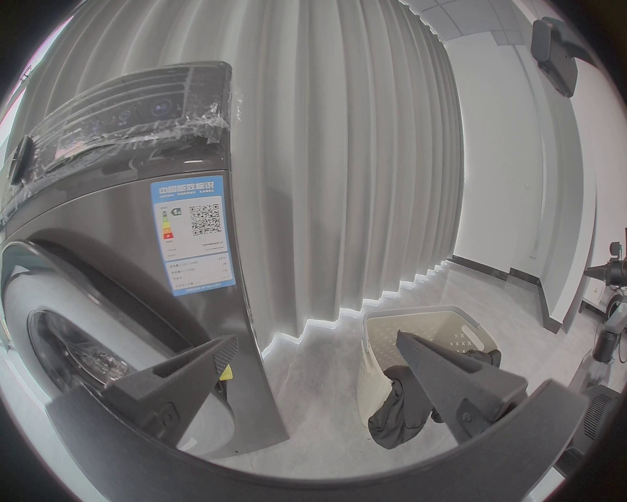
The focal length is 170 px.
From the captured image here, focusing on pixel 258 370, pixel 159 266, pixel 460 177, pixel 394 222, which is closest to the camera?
pixel 159 266

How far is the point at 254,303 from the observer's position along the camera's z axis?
0.635 metres

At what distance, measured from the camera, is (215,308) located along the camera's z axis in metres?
0.163

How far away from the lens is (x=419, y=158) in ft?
3.249

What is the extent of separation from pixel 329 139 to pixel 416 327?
80.1 cm

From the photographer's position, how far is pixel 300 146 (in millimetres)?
585

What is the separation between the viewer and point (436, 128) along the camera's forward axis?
979 millimetres

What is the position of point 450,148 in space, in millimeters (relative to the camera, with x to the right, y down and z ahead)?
(1308, -976, 1179)

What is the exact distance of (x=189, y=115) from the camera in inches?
3.87

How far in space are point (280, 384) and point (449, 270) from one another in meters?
1.877

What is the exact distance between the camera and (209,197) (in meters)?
0.135

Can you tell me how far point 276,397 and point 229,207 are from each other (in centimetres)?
70.6

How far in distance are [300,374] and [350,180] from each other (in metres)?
0.907

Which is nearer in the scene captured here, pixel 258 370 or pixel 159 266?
pixel 159 266

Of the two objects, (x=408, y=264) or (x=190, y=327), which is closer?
(x=190, y=327)

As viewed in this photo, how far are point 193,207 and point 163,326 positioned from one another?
126mm

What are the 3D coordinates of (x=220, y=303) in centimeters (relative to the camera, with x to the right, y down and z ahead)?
(-10.0, 5.7, 16.6)

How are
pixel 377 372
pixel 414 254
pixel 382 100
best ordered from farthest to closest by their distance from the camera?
pixel 414 254 → pixel 382 100 → pixel 377 372

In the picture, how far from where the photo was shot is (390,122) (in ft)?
2.447

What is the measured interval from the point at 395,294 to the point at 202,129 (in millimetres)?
1360

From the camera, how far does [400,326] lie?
50.9 centimetres

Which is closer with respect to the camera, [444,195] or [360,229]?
[360,229]

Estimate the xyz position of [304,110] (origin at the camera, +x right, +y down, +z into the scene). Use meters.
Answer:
(-0.034, -0.572, 0.569)
